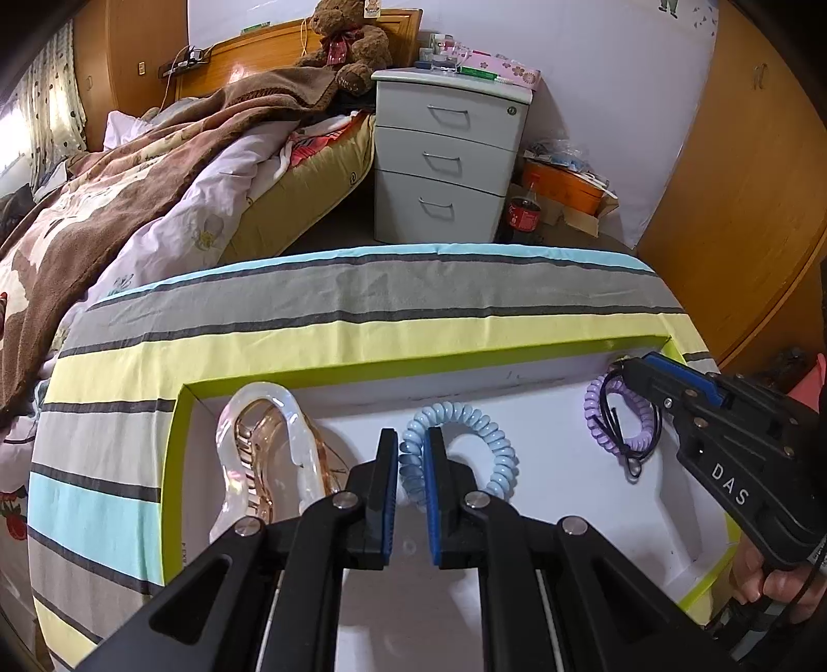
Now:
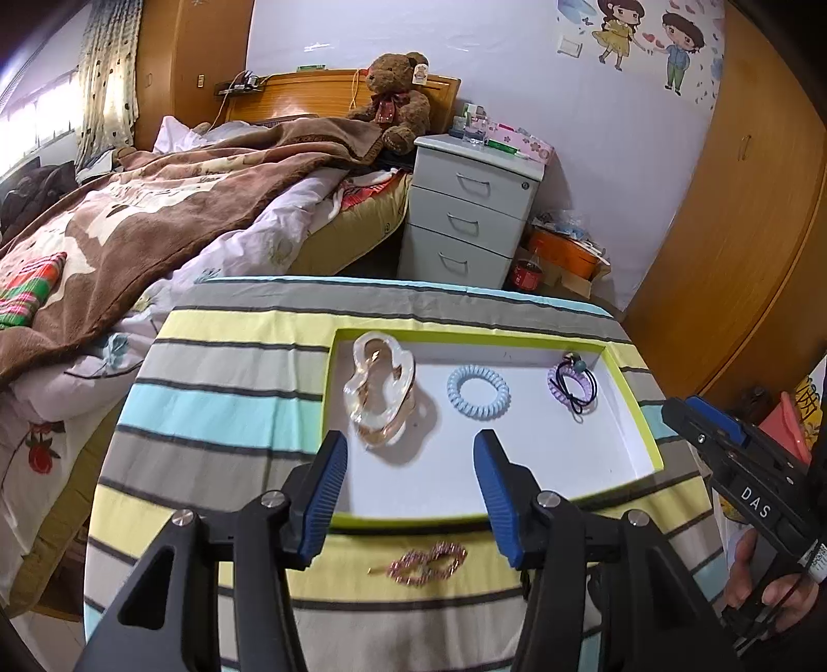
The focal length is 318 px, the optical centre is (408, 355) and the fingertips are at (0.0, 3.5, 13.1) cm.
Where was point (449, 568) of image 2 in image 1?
out of view
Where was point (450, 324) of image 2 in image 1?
[408, 320]
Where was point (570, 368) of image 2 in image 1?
[621, 381]
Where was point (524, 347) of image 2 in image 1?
[541, 359]
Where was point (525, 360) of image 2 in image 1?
[545, 376]
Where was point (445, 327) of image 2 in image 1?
[399, 330]
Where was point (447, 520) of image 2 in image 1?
out of view
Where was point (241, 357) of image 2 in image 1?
[105, 429]
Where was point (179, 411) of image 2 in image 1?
[62, 512]
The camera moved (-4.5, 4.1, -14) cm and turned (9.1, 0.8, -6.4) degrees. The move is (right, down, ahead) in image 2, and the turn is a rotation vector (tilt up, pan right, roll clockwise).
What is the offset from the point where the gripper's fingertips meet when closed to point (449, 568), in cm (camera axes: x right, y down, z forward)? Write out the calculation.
In image 1: out of view, so can't triangulate
Depth by eye ≈ 16.8 cm
Right of the camera ≈ 2.6 cm
Down from the camera ≈ 13.4 cm
From the fingertips = (right, down, depth) − fingertips = (2.6, 13.4, 16.8) − (0.0, 3.5, 13.1) = (2.6, 9.9, 3.7) cm
Between the fingers? no
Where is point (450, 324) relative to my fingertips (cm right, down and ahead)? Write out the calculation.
In image 1: (408, 320)
Lens distortion: small
Without the rotation = (408, 320) rotated by (-9.1, -0.8, 6.4) degrees = (405, 371)
Shift in y = 371 − 324 = 47 px
Pixels from centre = 371 − 355 = 16 px
Depth = (focal length × move down − pixels from centre × move ahead) ÷ shift = (318 × 4.1 − 16 × (-14)) ÷ 47 = (1303.8 − (-224)) ÷ 47 = 1527.8 ÷ 47 = 32.5 cm
Right of the camera = (x − centre x) × depth ÷ focal length = (450 − 408) × 32.5 ÷ 318 = 4.3 cm
Down from the camera = (y − centre y) × depth ÷ focal length = (324 − 355) × 32.5 ÷ 318 = -3.2 cm
From the fingertips = (right, down, depth) − fingertips = (4.3, -3.2, 32.5) − (0.0, 3.5, 13.1) = (4.3, -6.7, 19.4) cm
Between the fingers? no
